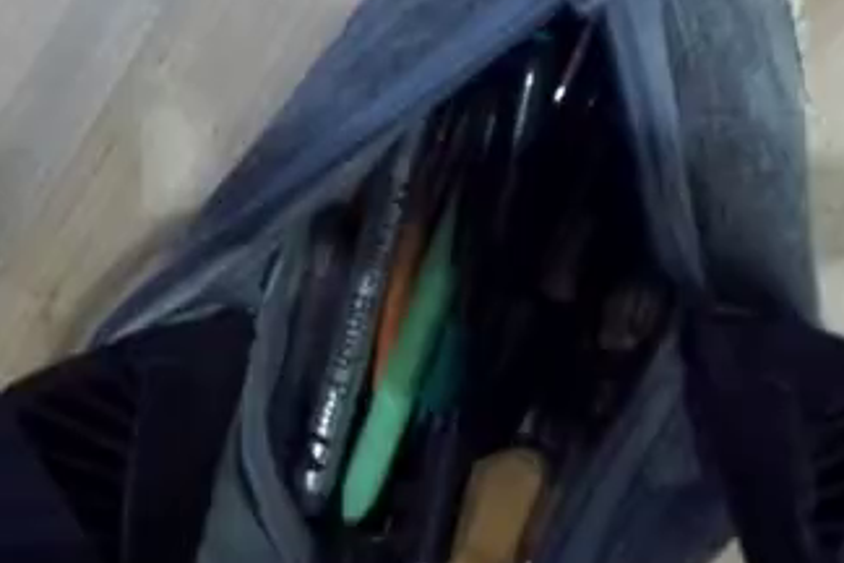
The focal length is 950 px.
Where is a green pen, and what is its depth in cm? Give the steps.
Location: (436, 277)
Opposite edges: (349, 523), (455, 229)
Size in the image = √((455 - 349)² + (523 - 229)²) = 313 px
Real size ≈ 8.1 cm
Distance from the camera = focal length · real size / size in the image = 950 · 8.1 / 313 = 24.6 cm
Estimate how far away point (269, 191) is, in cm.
20.2
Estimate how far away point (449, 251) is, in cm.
22.9
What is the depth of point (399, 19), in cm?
20.2
